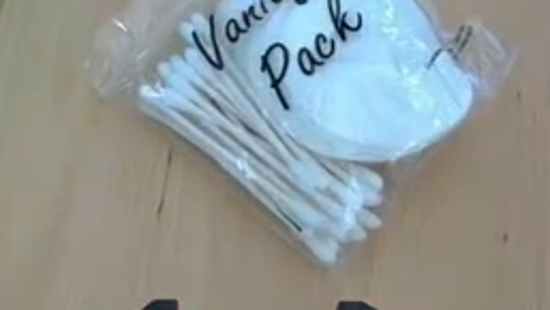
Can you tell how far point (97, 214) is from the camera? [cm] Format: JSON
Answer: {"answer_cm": 21.3}
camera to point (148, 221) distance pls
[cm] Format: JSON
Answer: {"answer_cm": 21.2}
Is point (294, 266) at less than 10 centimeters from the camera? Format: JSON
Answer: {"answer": false}
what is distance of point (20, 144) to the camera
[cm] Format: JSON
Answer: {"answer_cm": 22.3}
